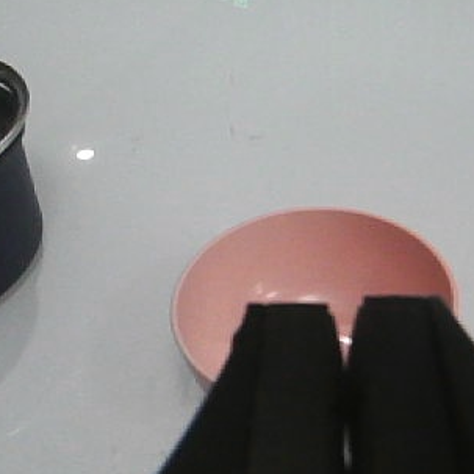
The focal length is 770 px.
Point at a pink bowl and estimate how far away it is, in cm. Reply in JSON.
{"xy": [308, 255], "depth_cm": 42.2}
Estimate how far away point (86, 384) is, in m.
0.398
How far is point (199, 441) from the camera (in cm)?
7.8
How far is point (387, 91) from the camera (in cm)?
66.1
